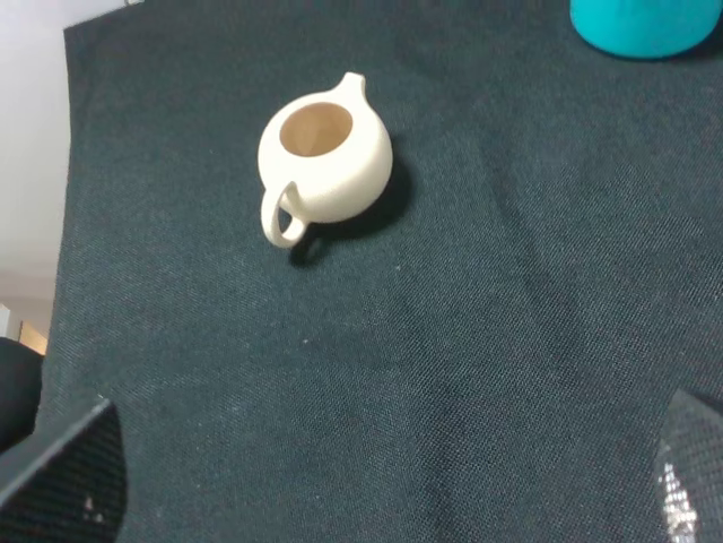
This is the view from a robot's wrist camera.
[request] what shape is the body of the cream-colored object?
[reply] round, like a squashed ball
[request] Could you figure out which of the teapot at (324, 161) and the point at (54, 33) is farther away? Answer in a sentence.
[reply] The point at (54, 33) sits farther back.
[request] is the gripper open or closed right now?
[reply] it's open, with its two fingers spread wide apart.
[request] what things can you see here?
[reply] a cream toy teapot without a lid, part of a teal object, a dark cloth and the gripper fingers
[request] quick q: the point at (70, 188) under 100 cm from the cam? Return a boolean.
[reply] true
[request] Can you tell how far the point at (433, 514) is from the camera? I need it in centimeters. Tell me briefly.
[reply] Roughly 35.4 cm from the viewpoint.
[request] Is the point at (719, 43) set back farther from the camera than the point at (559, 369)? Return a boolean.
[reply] true
